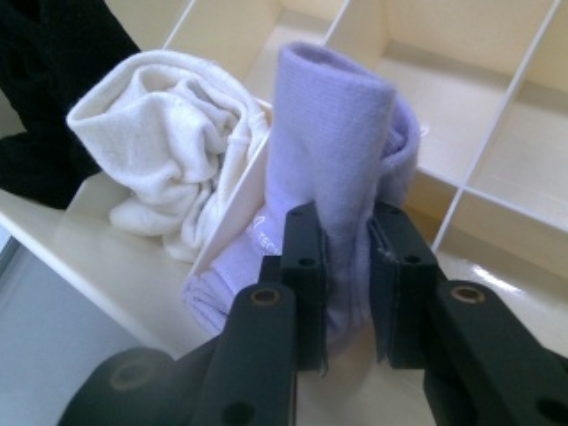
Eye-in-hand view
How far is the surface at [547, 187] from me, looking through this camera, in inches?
5.1 in
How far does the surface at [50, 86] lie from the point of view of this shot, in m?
0.129 m
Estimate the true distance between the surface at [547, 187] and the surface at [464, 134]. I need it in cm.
3.5 cm
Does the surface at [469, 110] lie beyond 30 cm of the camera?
nope
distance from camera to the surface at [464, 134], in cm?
14.5 cm
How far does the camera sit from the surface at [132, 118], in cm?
11.8 cm
